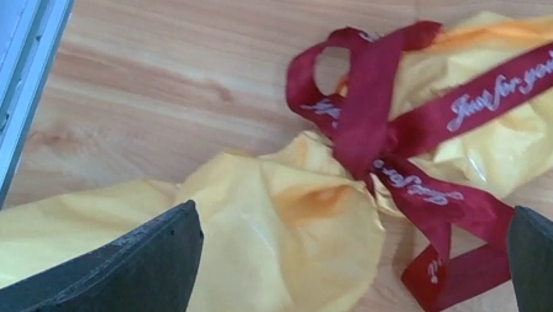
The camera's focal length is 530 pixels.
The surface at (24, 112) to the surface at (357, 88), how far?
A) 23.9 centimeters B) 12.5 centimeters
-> A) 23.9 centimeters
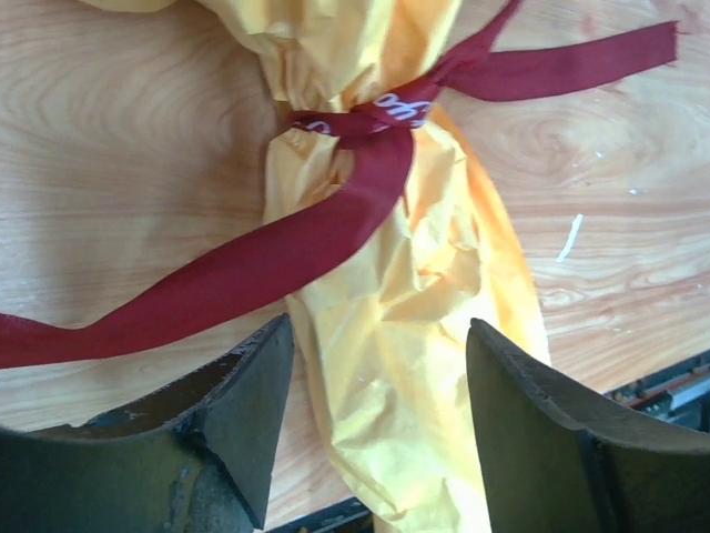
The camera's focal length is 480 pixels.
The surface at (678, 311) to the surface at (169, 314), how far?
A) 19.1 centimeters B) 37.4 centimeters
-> B) 37.4 centimeters
